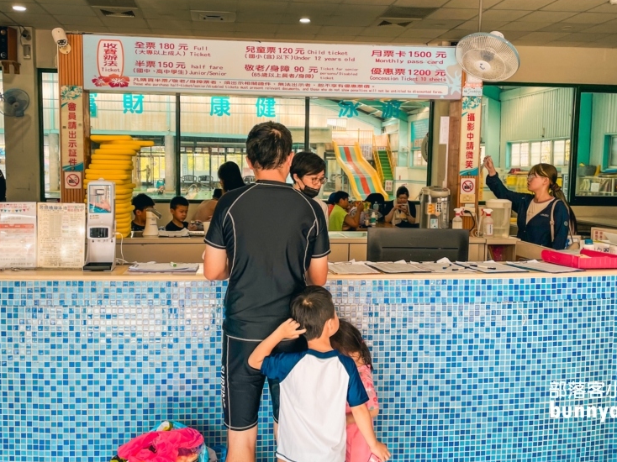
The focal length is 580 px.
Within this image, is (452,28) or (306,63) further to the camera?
(452,28)

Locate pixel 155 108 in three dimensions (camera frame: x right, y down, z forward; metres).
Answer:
(-2.34, -1.87, 8.78)

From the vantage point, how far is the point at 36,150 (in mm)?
7993

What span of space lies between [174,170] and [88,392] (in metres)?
6.65

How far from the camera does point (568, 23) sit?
7.27 meters

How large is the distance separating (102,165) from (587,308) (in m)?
3.44

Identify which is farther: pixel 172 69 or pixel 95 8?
pixel 95 8

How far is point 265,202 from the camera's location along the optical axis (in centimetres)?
211

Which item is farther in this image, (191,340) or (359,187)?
(359,187)

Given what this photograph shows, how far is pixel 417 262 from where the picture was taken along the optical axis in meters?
3.08

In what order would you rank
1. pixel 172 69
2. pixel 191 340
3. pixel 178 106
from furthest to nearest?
pixel 178 106 → pixel 172 69 → pixel 191 340

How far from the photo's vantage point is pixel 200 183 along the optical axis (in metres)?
8.93

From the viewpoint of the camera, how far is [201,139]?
892cm

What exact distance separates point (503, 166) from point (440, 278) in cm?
782

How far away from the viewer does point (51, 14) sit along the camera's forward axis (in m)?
7.04

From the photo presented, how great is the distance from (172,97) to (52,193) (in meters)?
2.26

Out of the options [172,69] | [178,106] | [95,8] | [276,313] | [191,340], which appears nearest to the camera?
[276,313]

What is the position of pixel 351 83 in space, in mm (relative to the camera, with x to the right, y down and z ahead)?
(337, -1151, 4535)

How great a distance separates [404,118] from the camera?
30.8 feet

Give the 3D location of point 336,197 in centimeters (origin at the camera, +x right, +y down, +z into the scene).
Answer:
(28, -34, 592)

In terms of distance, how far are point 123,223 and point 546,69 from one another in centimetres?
708

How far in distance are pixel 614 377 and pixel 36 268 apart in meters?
2.78

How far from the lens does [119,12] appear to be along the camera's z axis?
676cm
